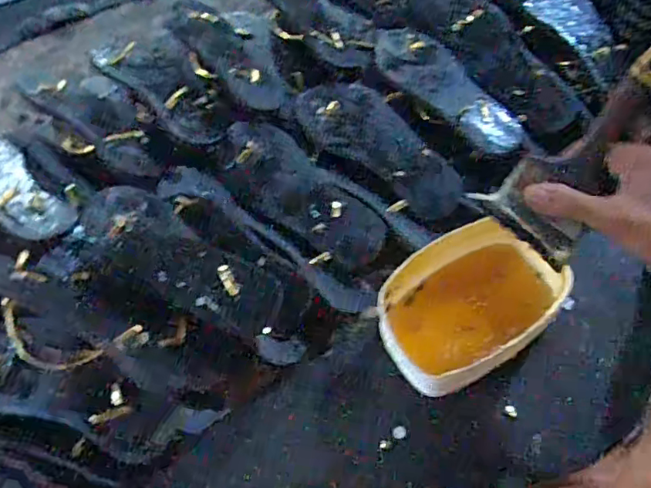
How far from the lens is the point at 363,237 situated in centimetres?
64.4

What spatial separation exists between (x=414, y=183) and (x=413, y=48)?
20.2cm

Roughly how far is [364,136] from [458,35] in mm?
221

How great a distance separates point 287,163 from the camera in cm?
67.8

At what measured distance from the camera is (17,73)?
3.090ft

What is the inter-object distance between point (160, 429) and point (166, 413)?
0.64 inches

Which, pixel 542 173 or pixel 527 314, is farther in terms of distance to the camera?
pixel 527 314

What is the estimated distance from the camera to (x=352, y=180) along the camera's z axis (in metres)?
0.67

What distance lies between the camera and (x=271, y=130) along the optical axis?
0.69 m

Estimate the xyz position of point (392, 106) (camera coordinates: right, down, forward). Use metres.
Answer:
(0.084, -0.172, 0.671)

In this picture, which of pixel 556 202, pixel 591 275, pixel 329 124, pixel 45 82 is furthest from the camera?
pixel 45 82

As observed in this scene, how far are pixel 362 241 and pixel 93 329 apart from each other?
0.977ft

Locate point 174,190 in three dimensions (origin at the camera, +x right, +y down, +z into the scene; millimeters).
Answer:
(-177, -64, 659)

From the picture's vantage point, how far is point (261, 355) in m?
0.61

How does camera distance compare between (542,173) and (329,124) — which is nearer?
(542,173)

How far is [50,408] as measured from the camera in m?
0.56

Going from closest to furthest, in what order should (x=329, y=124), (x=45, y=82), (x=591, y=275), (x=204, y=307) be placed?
(x=591, y=275) < (x=204, y=307) < (x=329, y=124) < (x=45, y=82)

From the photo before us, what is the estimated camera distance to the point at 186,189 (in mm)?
656

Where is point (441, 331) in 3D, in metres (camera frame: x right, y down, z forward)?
(0.129, 0.096, 0.609)

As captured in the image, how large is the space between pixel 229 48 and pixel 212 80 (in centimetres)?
5.4

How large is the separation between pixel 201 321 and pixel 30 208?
0.788ft

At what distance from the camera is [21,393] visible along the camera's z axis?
0.57 m

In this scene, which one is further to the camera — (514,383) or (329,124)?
(329,124)
